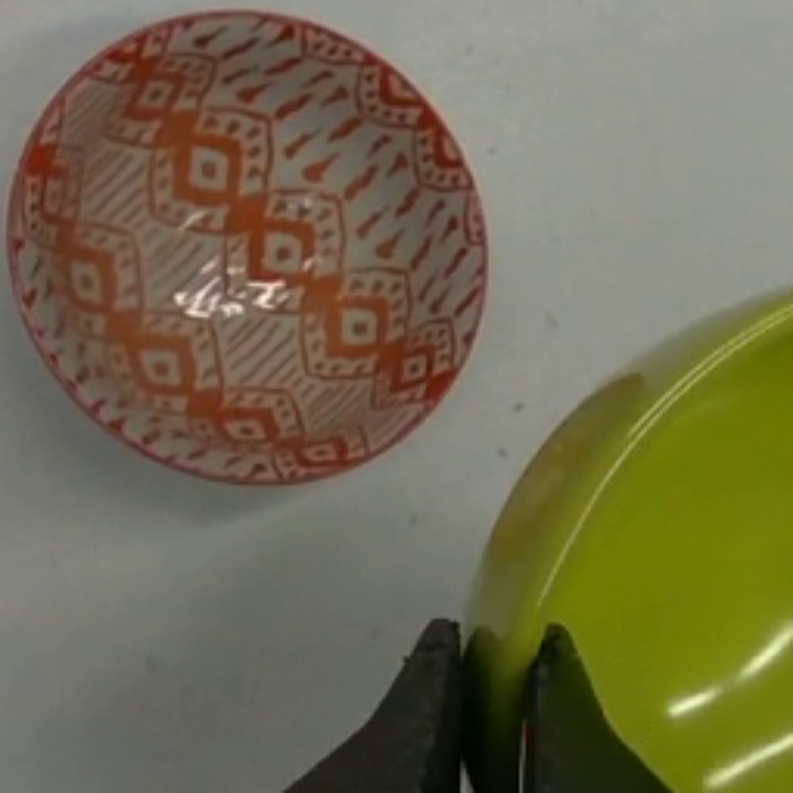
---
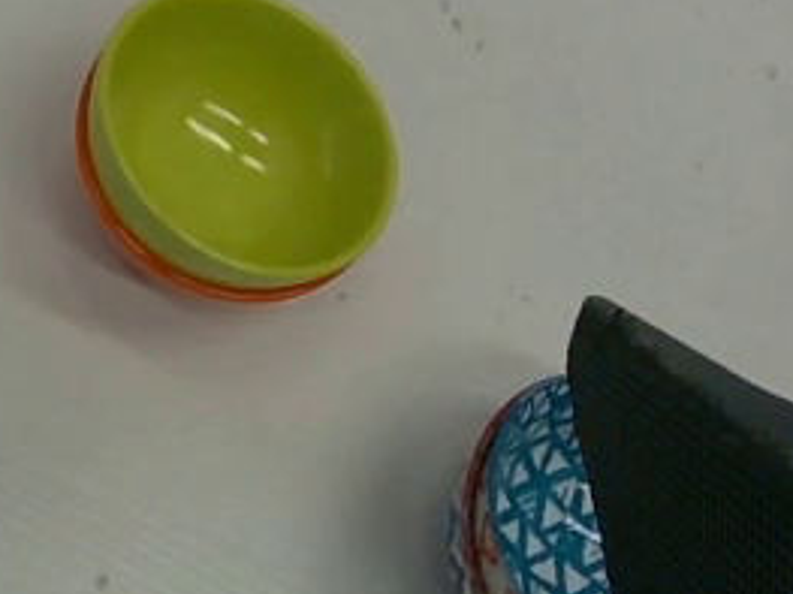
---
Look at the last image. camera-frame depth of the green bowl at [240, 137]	43.6 centimetres
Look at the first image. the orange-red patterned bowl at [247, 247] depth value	34.3 centimetres
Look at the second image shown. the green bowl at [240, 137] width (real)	11.0 centimetres
